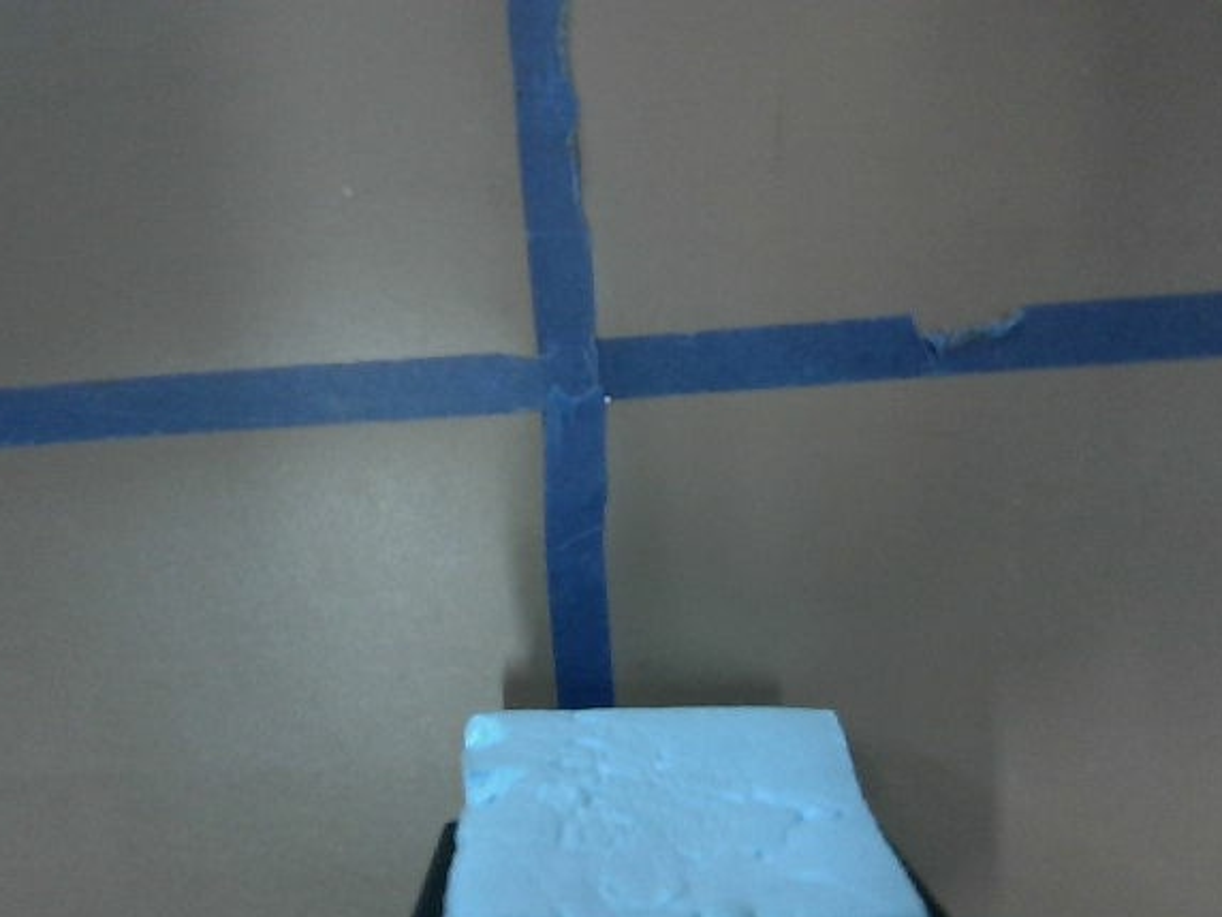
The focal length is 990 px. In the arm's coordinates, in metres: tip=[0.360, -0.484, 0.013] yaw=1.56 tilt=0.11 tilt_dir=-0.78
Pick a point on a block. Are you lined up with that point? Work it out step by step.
Block: pixel (669, 866)
Spot straight below the gripper: (659, 813)
Error right in the picture ≈ 0.002 m
Error up in the picture ≈ 0.019 m, ignoring height (the point only appears below the landing spot because of the viewpoint)
Picture right, in the arm's axes = (cos(yaw), sin(yaw)) = (cos(1.56), sin(1.56)) = (0.011, 1.000)
Picture up, in the arm's axes = (-sin(yaw), cos(yaw)) = (-1.000, 0.011)
Move = error right * picture right + error up * picture up = 0.002 * (0.011, 1.000) + 0.019 * (-1.000, 0.011) = (-0.019, 0.002) m
Goal = tip + move = (0.360, -0.484) + (-0.019, 0.002) = (0.341, -0.482) m
Distance to move = sqrt((-0.019)^2 + 0.002^2) = 0.019 m
Lined up (within 0.02 m)? 0.019 < 0.02, so yes
